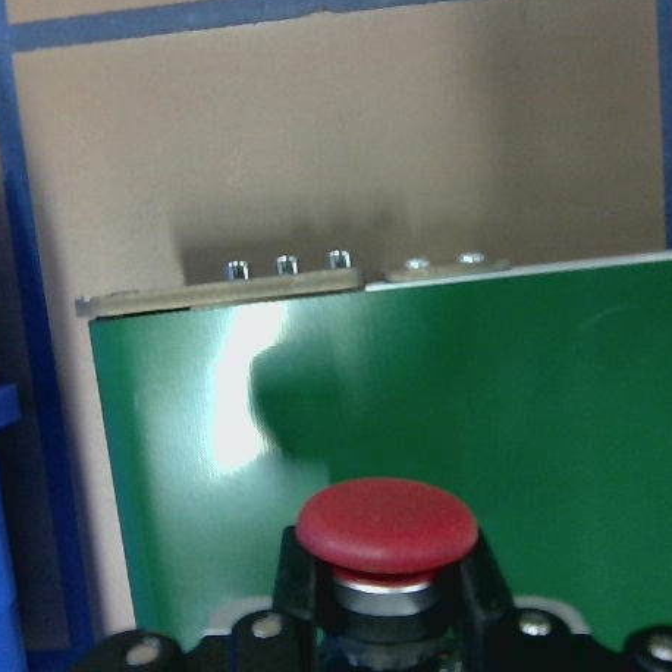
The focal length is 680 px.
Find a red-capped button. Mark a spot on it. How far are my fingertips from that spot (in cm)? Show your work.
Where the fingertips would meet: at (392, 566), depth: about 16.0 cm
Red-capped button: at (367, 526), depth: about 13.4 cm
Ahead = object depth - fingertip depth = 13.4 - 16.0 = -2.6 cm
Right of the fingertips: about -0.7 cm
Down from the fingertips: about -1.7 cm
Total distance = sqrt(ahead^2 + right^2 + down^2) = sqrt((-2.6)^2 + (-0.7)^2 + (-1.7)^2) = 3.2 cm
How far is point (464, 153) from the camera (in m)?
0.24
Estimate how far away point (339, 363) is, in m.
0.18
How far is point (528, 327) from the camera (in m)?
0.18
